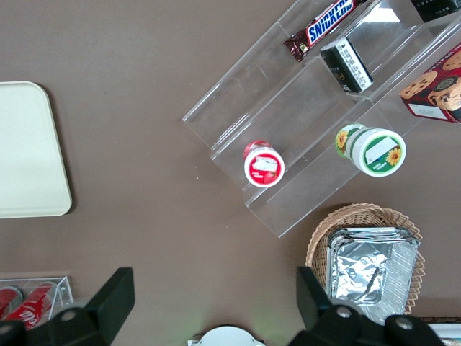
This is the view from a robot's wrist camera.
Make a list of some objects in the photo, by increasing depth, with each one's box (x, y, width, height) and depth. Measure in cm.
- red cookie box: [400, 43, 61, 80]; 31.1 cm
- chocolate candy bar: [321, 38, 52, 55]; 36.9 cm
- chocolate candy bar: [284, 0, 83, 61]; 45.6 cm
- clear plastic bin: [184, 0, 277, 236]; 52.3 cm
- red soda can: [6, 282, 51, 48]; 52.6 cm
- silver foil package: [326, 228, 93, 96]; 54.5 cm
- wicker basket: [306, 203, 119, 111]; 54.7 cm
- white plastic tray: [0, 81, 71, 137]; 56.1 cm
- clear plastic bin: [0, 277, 74, 47]; 62.2 cm

